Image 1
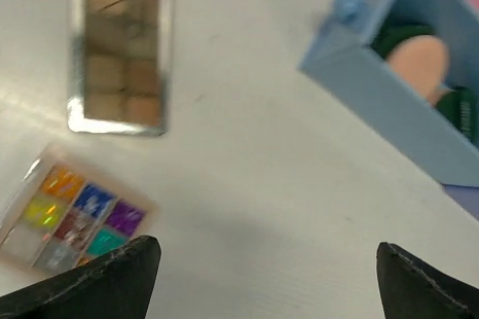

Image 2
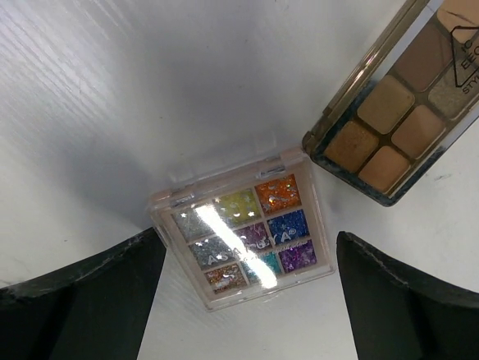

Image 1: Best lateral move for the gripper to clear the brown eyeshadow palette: right.
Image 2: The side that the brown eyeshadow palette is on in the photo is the right.
